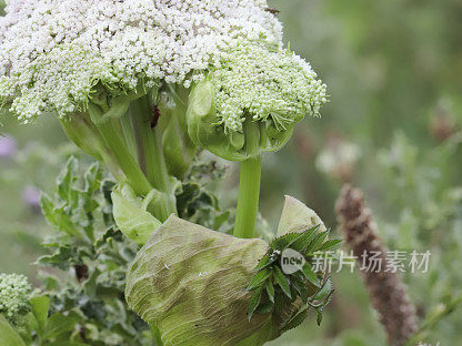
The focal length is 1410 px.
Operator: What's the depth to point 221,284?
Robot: About 47.9 centimeters.
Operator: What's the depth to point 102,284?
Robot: About 58.1 centimeters.
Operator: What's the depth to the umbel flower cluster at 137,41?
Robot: About 48.8 centimeters.
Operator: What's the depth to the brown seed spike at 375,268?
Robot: About 49.3 centimeters.
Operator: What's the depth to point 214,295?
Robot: About 48.0 centimeters.
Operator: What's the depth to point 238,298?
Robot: About 48.0 centimeters.
